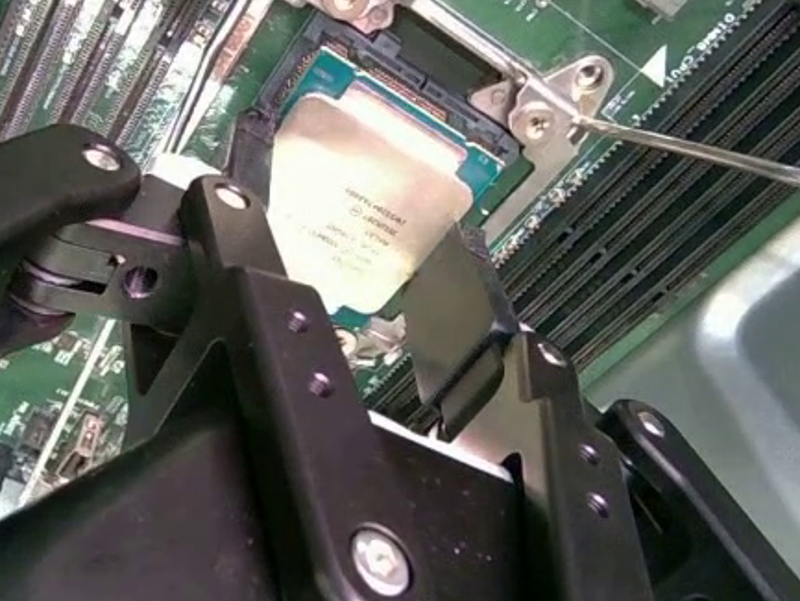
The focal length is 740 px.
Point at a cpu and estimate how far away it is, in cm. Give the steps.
Position in the image: (363, 191)
Opposite edges: (278, 133), (434, 248)
Apparent span = √((434 − 278)² + (248 − 133)²) = 194 px
Real span ≈ 4.1 cm
Distance = focal length × real span ÷ apparent span = 740 × 4.1 ÷ 194 = 15.6 cm
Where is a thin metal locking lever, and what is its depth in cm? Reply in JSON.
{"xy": [741, 163], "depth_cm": 10.9}
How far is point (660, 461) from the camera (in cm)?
10.9
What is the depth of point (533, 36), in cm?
14.2
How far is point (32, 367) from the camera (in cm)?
19.7
